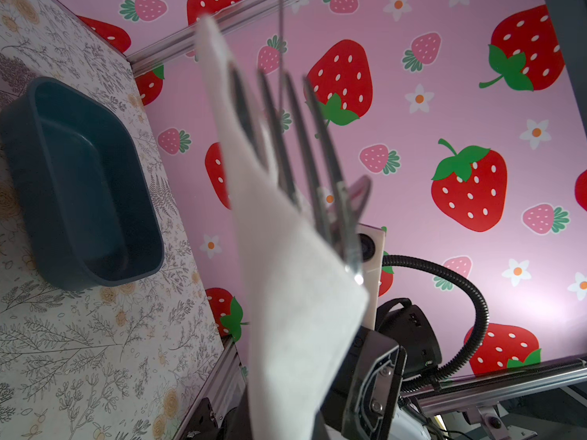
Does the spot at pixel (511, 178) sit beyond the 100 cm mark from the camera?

no

